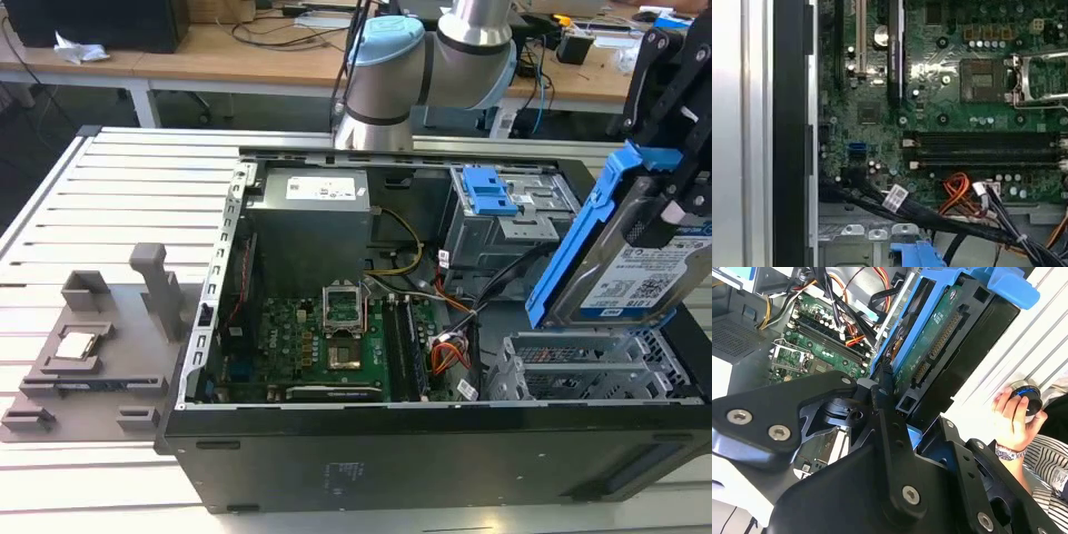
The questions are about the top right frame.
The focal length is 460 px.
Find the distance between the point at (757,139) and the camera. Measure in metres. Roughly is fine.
0.46
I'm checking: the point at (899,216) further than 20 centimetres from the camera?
yes
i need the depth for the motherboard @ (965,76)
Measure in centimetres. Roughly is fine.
45
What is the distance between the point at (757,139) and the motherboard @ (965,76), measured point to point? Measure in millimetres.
215
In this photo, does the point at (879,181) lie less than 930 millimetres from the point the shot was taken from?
yes
